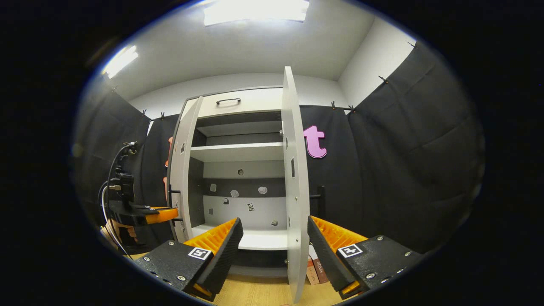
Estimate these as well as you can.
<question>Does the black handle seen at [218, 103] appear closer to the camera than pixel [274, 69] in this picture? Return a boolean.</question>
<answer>true</answer>
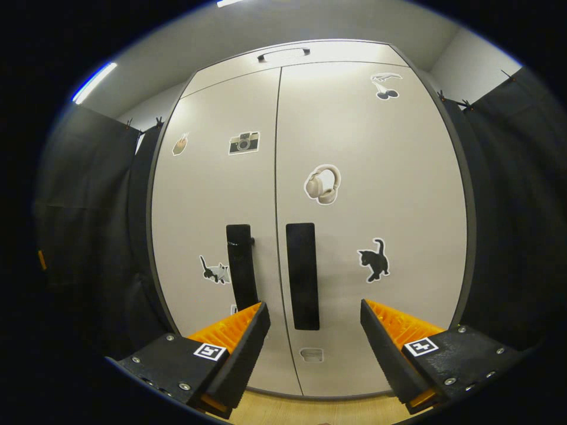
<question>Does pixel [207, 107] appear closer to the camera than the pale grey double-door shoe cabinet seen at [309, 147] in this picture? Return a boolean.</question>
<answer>false</answer>
